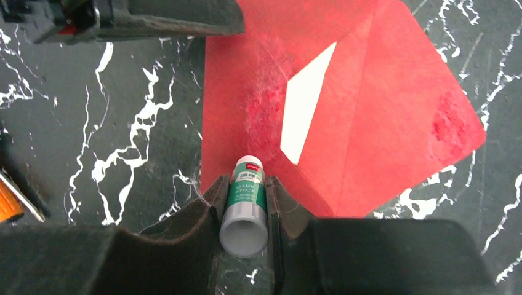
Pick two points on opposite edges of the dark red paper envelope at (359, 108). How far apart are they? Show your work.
Real span ≈ 18.4 cm
Opposite edges: (204, 108), (471, 108)
Apparent span = 471 - 204 = 267 px
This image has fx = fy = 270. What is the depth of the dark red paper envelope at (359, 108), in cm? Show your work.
Distance = focal length · real span / apparent span = 270 · 18.4 / 267 = 18.6 cm
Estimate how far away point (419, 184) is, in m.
0.199
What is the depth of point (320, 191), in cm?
20.5
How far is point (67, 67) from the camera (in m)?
0.202
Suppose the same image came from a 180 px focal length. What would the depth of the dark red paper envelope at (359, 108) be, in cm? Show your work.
Distance = focal length · real span / apparent span = 180 · 18.4 / 267 = 12.4 cm
